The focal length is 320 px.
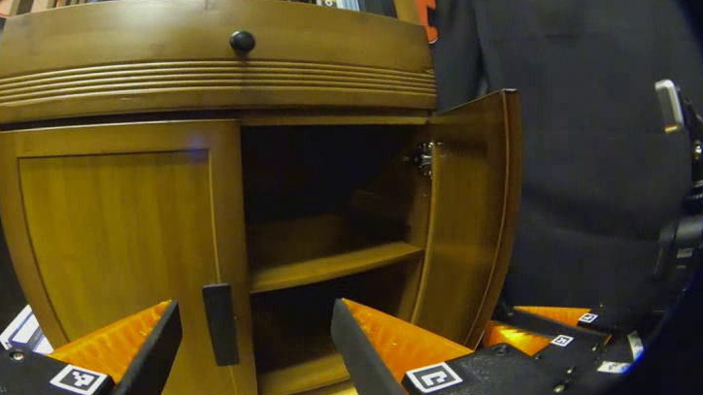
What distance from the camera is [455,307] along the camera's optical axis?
0.387 meters

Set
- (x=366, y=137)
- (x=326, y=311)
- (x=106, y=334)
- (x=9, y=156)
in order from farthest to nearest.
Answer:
(x=326, y=311) → (x=366, y=137) → (x=9, y=156) → (x=106, y=334)

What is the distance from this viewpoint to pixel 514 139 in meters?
0.294

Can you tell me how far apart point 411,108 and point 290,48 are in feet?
0.566

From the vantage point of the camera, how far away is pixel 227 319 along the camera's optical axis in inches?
12.05

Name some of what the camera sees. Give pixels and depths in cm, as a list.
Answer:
- shoe cabinet (218,70): 25.4 cm

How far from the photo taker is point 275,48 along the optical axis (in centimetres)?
27.8

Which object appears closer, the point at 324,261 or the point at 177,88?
the point at 177,88

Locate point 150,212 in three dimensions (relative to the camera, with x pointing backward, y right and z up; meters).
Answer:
(-0.253, -0.190, -0.021)

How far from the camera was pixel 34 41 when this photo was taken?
0.466 feet

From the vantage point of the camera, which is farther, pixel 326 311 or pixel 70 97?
pixel 326 311

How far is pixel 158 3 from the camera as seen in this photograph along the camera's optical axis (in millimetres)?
206

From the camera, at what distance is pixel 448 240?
1.317 ft

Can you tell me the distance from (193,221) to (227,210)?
3.8 cm

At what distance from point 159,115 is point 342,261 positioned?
30.7 cm

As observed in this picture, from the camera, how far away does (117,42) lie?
0.640ft

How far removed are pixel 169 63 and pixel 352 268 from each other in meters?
0.348

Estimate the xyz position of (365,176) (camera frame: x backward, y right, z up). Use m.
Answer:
(-0.561, 0.026, 0.043)
